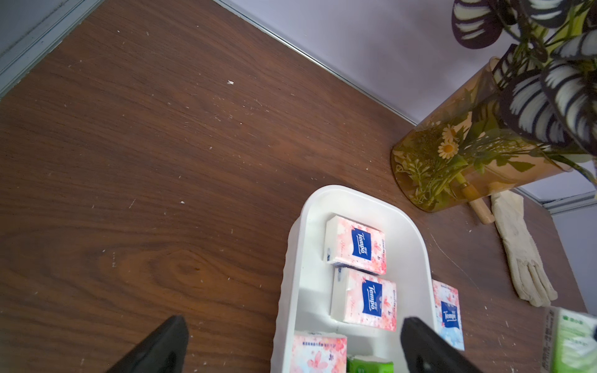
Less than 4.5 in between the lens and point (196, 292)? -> nope
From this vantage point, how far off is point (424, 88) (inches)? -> 16.8 in
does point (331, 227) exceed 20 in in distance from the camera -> nope
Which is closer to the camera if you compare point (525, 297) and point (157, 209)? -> point (157, 209)
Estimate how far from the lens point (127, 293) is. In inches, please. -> 6.9 in
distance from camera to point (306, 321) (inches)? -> 8.8 in
